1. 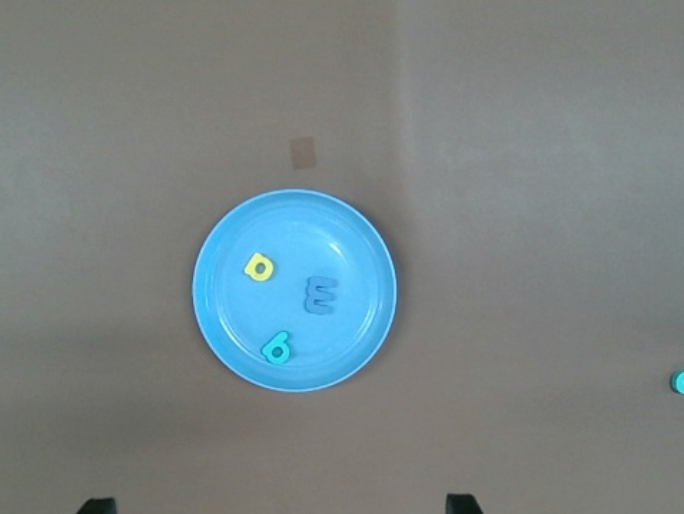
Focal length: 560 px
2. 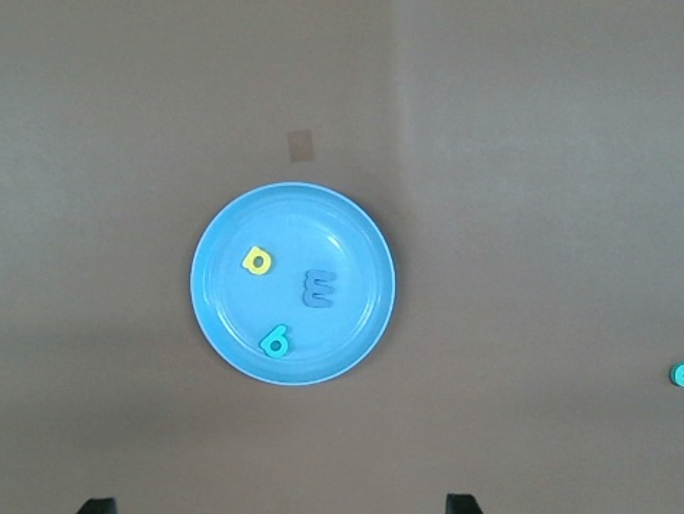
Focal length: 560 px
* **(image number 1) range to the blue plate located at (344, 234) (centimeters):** 55.1
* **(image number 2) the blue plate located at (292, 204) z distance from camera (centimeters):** 54.6
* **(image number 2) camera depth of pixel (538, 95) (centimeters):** 55.9
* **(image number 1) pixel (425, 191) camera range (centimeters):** 56.1
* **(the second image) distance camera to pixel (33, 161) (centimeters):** 54.3
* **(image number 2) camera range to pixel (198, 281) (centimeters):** 53.5
